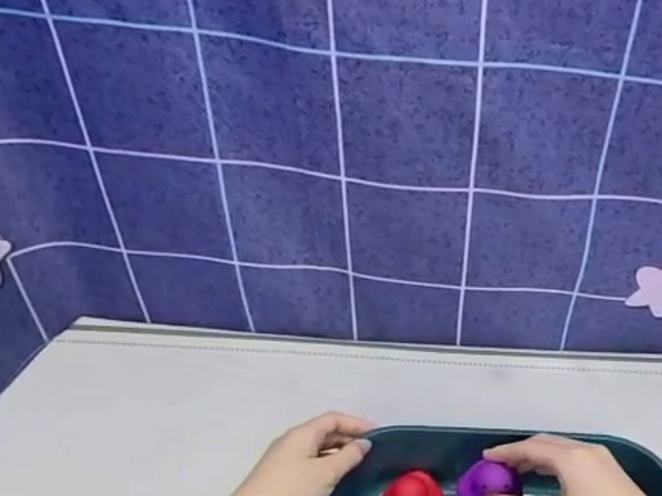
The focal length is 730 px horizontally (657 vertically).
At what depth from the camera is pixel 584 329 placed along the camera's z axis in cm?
67.5

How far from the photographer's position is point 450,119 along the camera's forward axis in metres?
0.564

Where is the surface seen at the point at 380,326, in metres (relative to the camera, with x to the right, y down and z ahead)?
(0.049, 0.087, 0.732)

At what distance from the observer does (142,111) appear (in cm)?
63.6

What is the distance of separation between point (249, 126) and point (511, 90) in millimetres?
209

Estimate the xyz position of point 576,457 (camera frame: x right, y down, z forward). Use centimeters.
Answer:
(14.8, 14.2, 41.7)

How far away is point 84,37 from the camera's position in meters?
0.616

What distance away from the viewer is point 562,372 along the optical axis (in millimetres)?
662

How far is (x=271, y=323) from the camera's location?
0.748 m

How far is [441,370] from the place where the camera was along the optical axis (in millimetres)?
676

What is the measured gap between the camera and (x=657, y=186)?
0.571 metres

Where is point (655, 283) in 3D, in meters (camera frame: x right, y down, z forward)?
(0.290, 0.033, 0.620)

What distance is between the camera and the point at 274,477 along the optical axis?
470 mm
